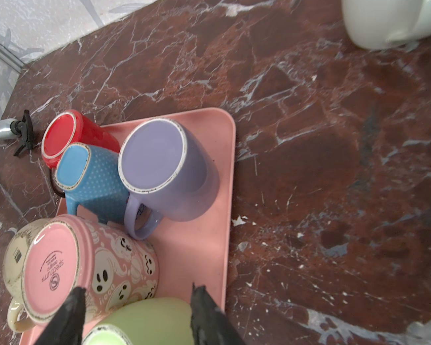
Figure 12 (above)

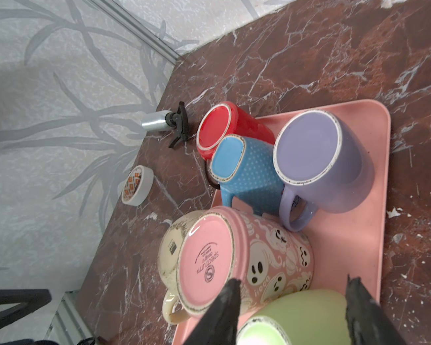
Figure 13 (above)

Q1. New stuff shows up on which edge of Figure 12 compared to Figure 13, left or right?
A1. Right.

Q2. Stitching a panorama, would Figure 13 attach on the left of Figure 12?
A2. Yes.

